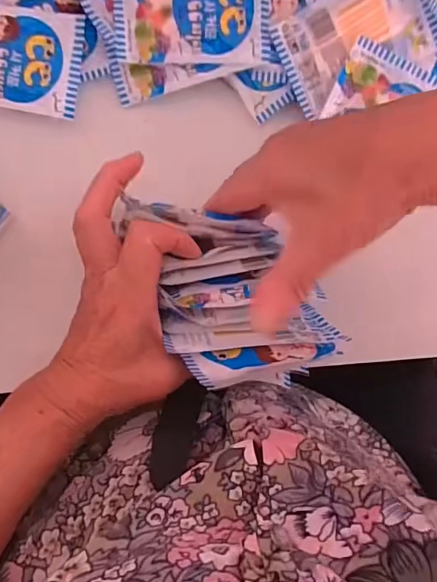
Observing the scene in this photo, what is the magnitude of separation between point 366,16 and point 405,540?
318mm

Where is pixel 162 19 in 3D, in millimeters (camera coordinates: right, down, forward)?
(-37, -175, 326)

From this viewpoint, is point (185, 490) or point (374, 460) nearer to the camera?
point (185, 490)

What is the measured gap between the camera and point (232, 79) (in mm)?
351

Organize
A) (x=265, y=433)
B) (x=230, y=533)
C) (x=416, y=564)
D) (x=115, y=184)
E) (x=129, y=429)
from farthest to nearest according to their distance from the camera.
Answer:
(x=129, y=429) → (x=115, y=184) → (x=265, y=433) → (x=230, y=533) → (x=416, y=564)

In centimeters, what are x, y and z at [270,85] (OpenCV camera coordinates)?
(3.7, -14.4, 35.2)

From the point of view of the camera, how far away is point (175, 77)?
34.3 centimetres

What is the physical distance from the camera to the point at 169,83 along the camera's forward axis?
344 millimetres

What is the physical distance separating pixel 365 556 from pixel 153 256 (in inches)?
7.11

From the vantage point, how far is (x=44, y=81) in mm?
326

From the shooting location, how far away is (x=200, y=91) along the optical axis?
13.87 inches

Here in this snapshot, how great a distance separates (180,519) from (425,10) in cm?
35.2

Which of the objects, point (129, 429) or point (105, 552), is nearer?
point (105, 552)

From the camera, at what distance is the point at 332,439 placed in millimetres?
319

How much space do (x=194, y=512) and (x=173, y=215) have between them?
17.0 cm

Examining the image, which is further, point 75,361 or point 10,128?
point 10,128

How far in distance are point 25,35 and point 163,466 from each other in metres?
0.292

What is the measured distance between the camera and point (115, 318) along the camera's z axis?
270 millimetres

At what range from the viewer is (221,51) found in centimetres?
33.5

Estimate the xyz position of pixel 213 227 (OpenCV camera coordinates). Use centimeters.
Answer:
(-0.3, -3.8, 29.7)

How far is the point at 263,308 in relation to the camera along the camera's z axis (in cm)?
22.1

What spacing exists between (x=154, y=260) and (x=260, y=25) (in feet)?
0.611

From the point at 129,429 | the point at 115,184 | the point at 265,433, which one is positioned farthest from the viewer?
the point at 129,429
